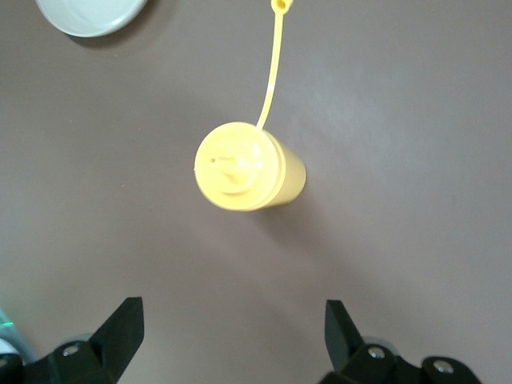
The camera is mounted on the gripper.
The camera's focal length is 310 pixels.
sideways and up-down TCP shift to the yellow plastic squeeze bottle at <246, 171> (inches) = right 0.1; up 2.7
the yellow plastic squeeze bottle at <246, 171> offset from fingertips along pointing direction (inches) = 1.9
